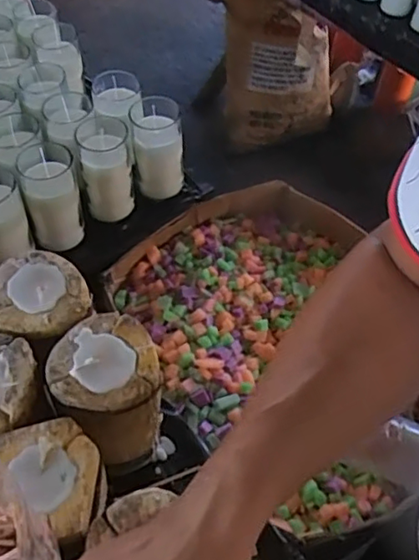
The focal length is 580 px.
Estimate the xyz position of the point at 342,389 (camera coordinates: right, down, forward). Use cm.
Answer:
(7.9, 6.4, 35.9)

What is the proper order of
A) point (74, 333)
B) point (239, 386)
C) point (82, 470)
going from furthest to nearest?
point (239, 386) → point (74, 333) → point (82, 470)

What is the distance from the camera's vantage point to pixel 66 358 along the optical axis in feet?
1.62

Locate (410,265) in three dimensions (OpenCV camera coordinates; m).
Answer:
(0.137, -0.011, 0.404)

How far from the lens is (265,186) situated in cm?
88.0

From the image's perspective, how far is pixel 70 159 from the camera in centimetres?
66.0

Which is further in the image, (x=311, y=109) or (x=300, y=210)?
(x=311, y=109)

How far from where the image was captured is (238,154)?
1.87 meters

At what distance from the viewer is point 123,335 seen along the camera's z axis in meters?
0.51

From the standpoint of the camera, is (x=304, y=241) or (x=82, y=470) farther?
(x=304, y=241)

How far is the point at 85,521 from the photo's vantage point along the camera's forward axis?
0.44 m

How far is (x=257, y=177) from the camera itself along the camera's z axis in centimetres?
188.4

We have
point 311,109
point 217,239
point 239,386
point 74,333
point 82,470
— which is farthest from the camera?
point 311,109

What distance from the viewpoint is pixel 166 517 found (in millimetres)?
325

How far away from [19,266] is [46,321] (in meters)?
0.07

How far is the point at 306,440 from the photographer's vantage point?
34.5cm

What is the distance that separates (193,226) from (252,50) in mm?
966

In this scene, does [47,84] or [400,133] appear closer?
[47,84]

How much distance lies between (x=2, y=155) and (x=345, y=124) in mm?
1495

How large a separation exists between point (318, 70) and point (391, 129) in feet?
1.24

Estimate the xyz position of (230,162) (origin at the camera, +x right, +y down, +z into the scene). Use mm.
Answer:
(69, -381, 1844)

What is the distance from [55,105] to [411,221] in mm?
541

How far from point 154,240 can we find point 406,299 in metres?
0.49
